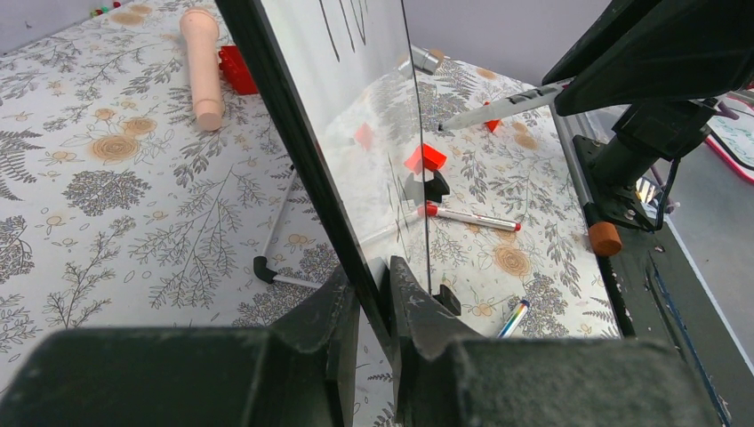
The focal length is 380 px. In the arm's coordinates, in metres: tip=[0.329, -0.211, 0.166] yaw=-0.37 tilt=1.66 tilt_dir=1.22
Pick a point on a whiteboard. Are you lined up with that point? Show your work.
Whiteboard: pixel (341, 37)
Spot straight below the gripper: (373, 265)
Gap right in the picture ~ -0.025 m
Gap up in the picture ~ 0.021 m
Picture right, in the arm's axes = (cos(yaw), sin(yaw)) = (cos(-0.37), sin(-0.37)) = (0.932, -0.362)
Picture up, in the arm's axes = (-sin(yaw), cos(yaw)) = (0.362, 0.932)
Move = gap right * picture right + gap up * picture up = -0.025 * (0.932, -0.362) + 0.021 * (0.362, 0.932) = (-0.016, 0.029) m
New position = tip + move = (0.329, -0.211) + (-0.016, 0.029) = (0.313, -0.182) m
Distance to move = sqrt((-0.016)**2 + 0.029**2) = 0.033 m
Lined up (within 0.02 m)? 0.033 >= 0.02, so no
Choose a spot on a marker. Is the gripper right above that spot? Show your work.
Marker: pixel (522, 309)
Spot straight below the gripper: (373, 265)
Gap right in the picture ~ 0.170 m
Gap up in the picture ~ 0.094 m (measured in the arm's xy plane; from this camera angle, the point appears below the landing spot)
Picture right, in the arm's axes = (cos(yaw), sin(yaw)) = (cos(-0.37), sin(-0.37)) = (0.932, -0.362)
Picture up, in the arm's axes = (-sin(yaw), cos(yaw)) = (0.362, 0.932)
Move = gap right * picture right + gap up * picture up = 0.170 * (0.932, -0.362) + 0.094 * (0.362, 0.932) = (0.192, 0.026) m
New position = tip + move = (0.329, -0.211) + (0.192, 0.026) = (0.521, -0.185) m
Distance to move = sqrt(0.192**2 + 0.026**2) = 0.194 m
Lined up (within 0.02 m)? 0.194 >= 0.02, so no
